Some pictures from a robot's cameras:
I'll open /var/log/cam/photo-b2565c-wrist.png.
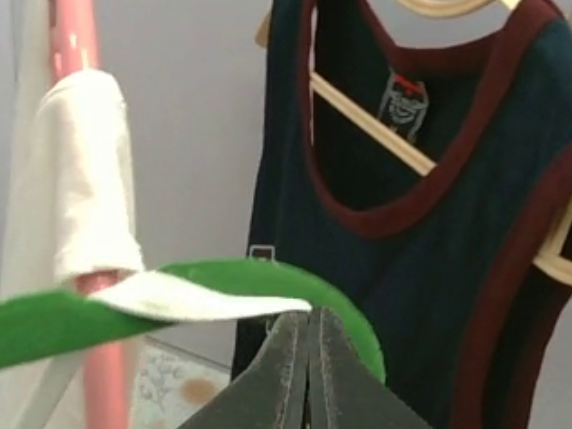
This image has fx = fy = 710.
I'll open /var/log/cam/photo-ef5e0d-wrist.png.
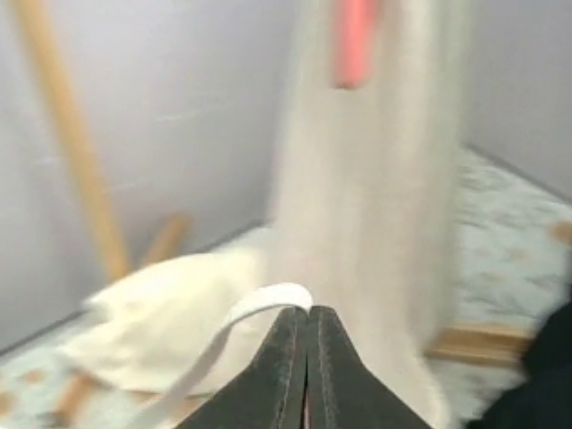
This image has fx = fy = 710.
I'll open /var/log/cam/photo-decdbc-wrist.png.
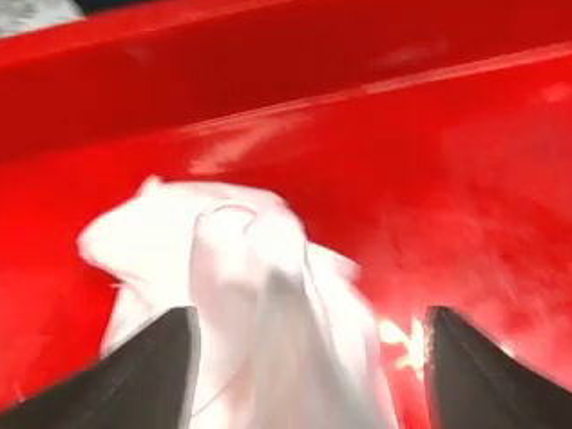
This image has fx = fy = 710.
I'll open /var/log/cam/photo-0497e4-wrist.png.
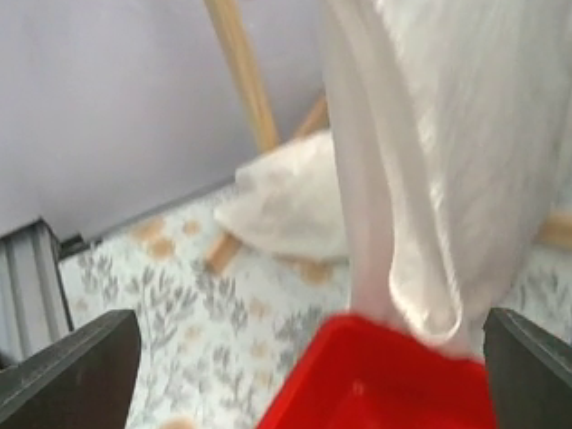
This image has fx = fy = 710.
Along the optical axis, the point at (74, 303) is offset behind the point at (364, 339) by 18.3 centimeters.
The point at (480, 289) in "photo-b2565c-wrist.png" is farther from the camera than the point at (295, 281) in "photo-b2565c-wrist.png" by 17.8 centimeters.
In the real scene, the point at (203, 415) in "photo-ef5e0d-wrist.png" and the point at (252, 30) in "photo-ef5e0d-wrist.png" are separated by 68.4 centimeters, point to point.
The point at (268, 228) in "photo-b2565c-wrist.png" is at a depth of 55.3 centimeters.
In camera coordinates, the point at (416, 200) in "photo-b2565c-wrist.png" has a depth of 37.0 centimeters.
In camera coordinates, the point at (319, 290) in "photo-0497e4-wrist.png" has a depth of 66.6 centimeters.
